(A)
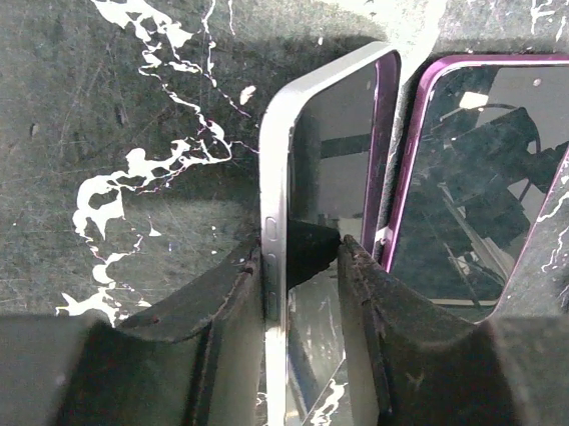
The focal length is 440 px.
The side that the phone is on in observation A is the right.
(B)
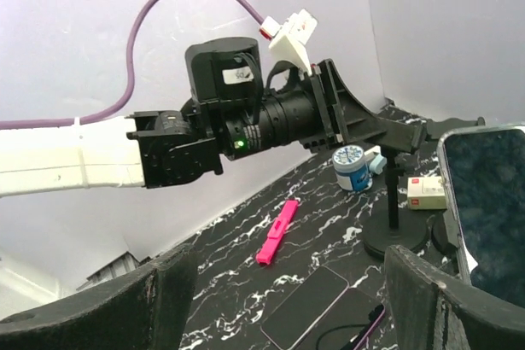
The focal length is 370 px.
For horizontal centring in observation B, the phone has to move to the left.
